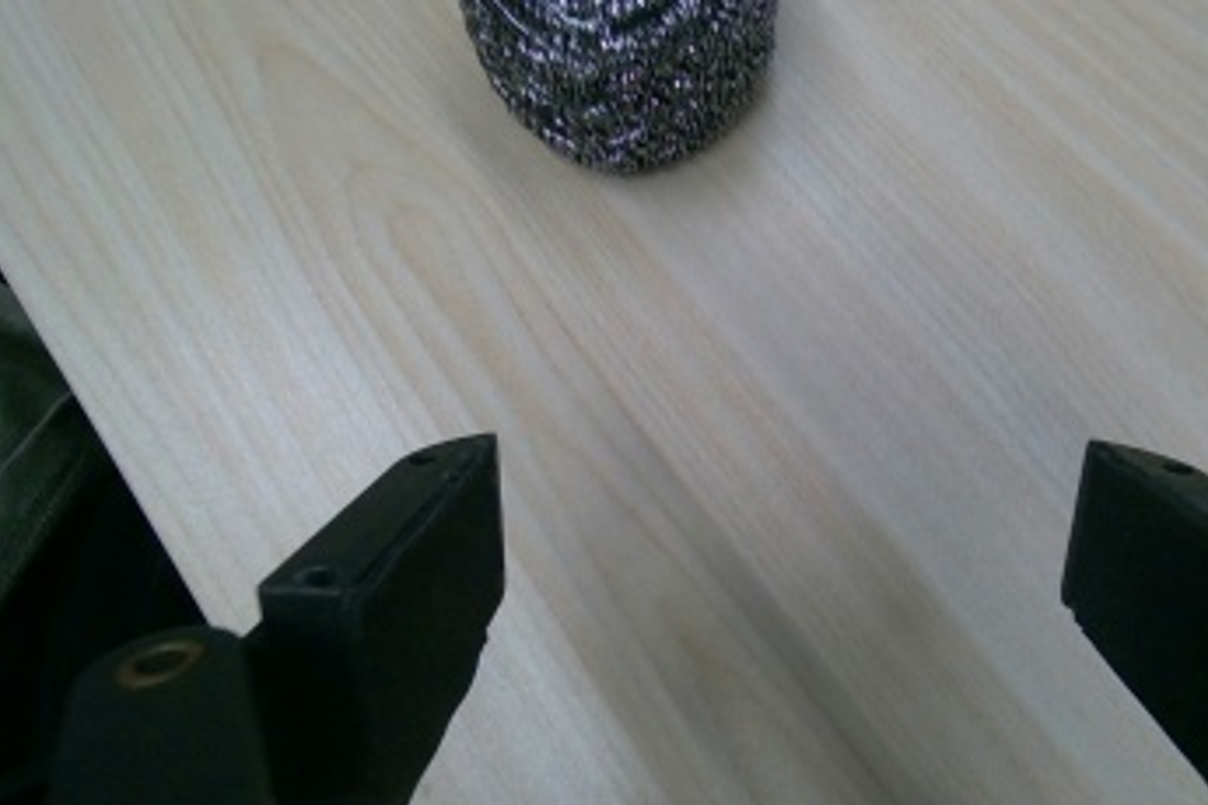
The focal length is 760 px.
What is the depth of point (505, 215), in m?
0.153
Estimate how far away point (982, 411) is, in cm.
14.2
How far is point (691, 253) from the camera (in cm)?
15.0
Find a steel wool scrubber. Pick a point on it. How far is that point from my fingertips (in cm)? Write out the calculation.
Where the fingertips would meet: pixel (769, 464), depth ≈ 11.2 cm
Steel wool scrubber: pixel (618, 68), depth ≈ 12.4 cm
Ahead = object depth - fingertip depth = 12.4 - 11.2 = 1.2 cm
Right of the fingertips ≈ -2.4 cm
Down from the fingertips ≈ -6.4 cm
Distance = sqrt(ahead^2 + right^2 + down^2) = sqrt(1.2^2 + (-2.4)^2 + (-6.4)^2) = 6.9 cm
